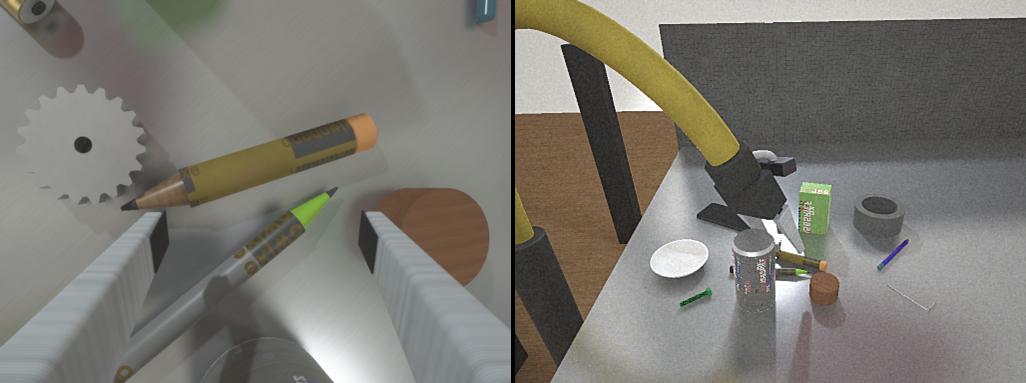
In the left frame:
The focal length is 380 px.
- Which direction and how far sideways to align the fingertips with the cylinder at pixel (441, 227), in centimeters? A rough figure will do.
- Right: 8 cm
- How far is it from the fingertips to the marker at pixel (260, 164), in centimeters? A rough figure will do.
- 4 cm
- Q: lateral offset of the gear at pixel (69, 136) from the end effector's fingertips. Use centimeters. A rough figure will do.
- Left: 8 cm
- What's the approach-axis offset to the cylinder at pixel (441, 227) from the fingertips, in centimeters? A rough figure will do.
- 4 cm
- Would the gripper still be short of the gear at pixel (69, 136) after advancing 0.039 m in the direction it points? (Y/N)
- N
